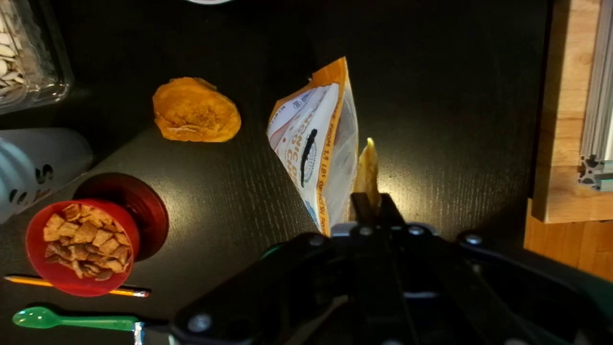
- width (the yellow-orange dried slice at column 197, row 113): 9.6 cm
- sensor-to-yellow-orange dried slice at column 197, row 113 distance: 40.3 cm
